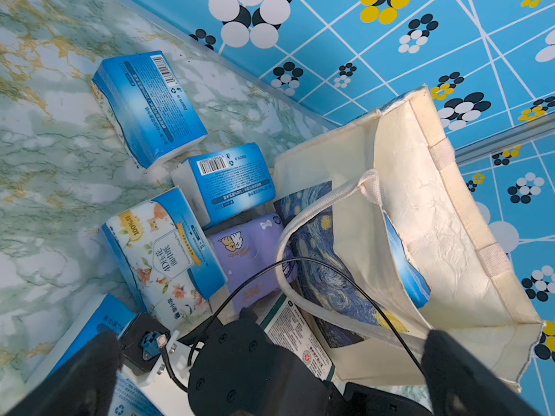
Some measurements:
Operator: Is the breadth of the blue pack seen at (138, 91) smaller than 10 inches? True or false?
Robot: true
Operator: What distance separates the bag seen at (400, 152) from the camera? Reply in plain English.
Robot: The camera is 18.6 inches from the bag seen at (400, 152).
Operator: Measure the bag seen at (400, 152) to the blue pack seen at (138, 91), straight line. Reply in plain English.
Robot: They're about 14.8 inches apart.
Operator: In this picture, how far from the camera is the blue pack seen at (138, 91)? Reply in plain English.
Robot: The depth is 16.1 inches.
